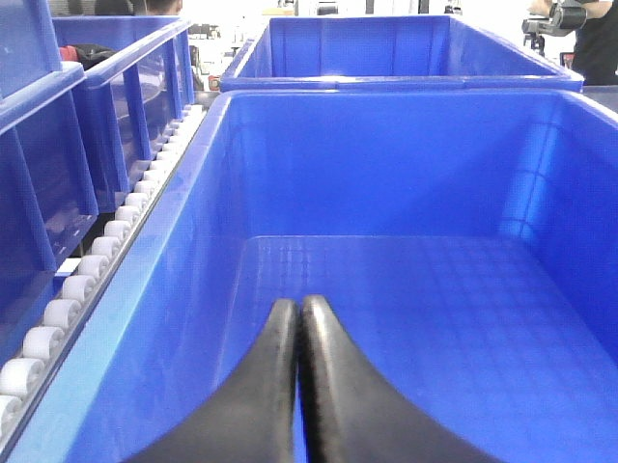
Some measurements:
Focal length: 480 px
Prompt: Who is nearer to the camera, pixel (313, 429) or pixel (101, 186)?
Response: pixel (313, 429)

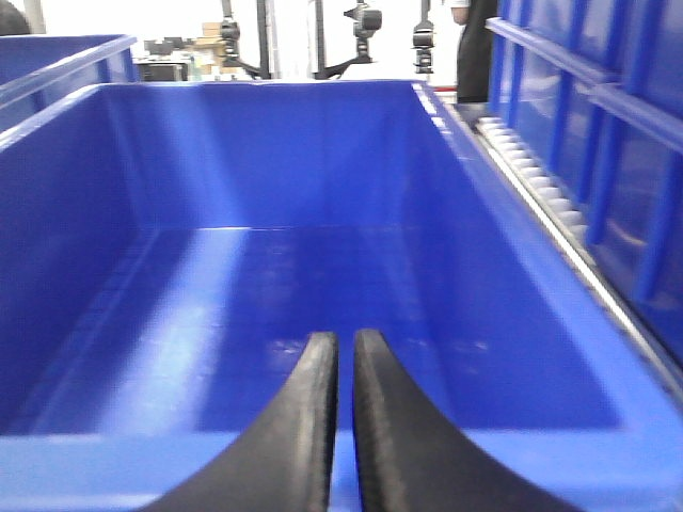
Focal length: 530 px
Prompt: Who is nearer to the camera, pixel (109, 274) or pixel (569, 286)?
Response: pixel (569, 286)

